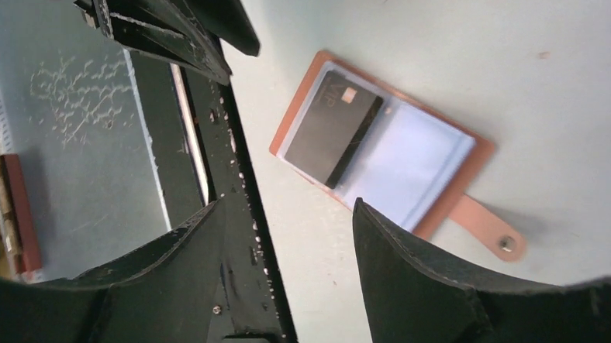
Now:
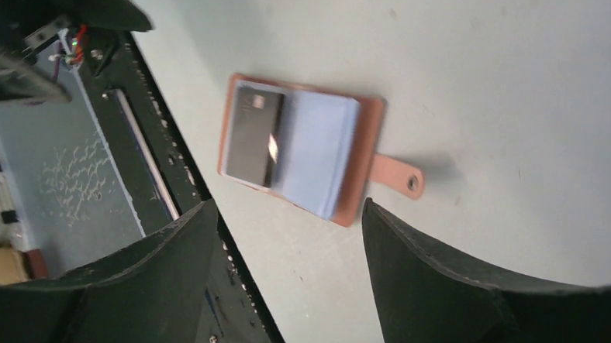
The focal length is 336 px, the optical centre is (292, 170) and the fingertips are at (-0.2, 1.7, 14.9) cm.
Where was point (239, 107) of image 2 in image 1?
[321, 92]
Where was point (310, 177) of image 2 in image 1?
[384, 195]
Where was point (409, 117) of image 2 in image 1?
[518, 171]
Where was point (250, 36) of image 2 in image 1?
[355, 11]
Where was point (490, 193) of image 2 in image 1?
[577, 275]
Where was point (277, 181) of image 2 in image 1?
[341, 184]
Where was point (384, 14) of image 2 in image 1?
[533, 52]
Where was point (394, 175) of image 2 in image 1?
[480, 224]
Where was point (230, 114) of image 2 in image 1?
[307, 96]
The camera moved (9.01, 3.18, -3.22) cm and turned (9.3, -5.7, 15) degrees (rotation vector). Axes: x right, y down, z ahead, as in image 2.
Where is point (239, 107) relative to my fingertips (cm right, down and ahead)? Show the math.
Same point in image 1: (321, 92)
Lens distortion: small
With the camera's turn undone = (321, 92) rotated by (-9.3, 5.7, -15) degrees = (340, 138)
Disparity in x = 340 - 239 = 101 px
Pixels from centre = 340 - 292 = 48 px
Depth = (focal length * move right - pixels from centre * move ahead) / disparity = (336 * 9.01 - 48 * (-3.22)) / 101 = (3027.36 - (-154.56)) / 101 = 3181.92 / 101 = 31.5 cm
Right of the camera = (x - centre x) * depth / focal length = (239 - 292) * 31.5 / 336 = -5.0 cm
Down from the camera = (y - centre y) * depth / focal length = (107 - 170) * 31.5 / 336 = -5.9 cm
Offset = (right, down, depth) - fingertips = (-5.0, -5.9, 31.5) - (-0.2, 1.7, 14.9) = (-4.8, -7.6, 16.6) cm
Between the fingers? no
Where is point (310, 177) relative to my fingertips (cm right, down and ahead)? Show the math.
Same point in image 1: (384, 195)
Lens distortion: small
With the camera's turn undone = (384, 195) rotated by (-9.3, 5.7, -15) degrees = (434, 221)
Disparity in x = 434 - 310 = 124 px
Pixels from centre = 434 - 292 = 142 px
Depth = (focal length * move right - pixels from centre * move ahead) / disparity = (336 * 9.01 - 142 * (-3.22)) / 124 = (3027.36 - (-457.24)) / 124 = 3484.6 / 124 = 28.1 cm
Right of the camera = (x - centre x) * depth / focal length = (310 - 292) * 28.1 / 336 = 1.5 cm
Down from the camera = (y - centre y) * depth / focal length = (177 - 170) * 28.1 / 336 = 0.6 cm
Offset = (right, down, depth) - fingertips = (1.5, 0.6, 28.1) - (-0.2, 1.7, 14.9) = (1.7, -1.1, 13.2) cm
Between the fingers? no
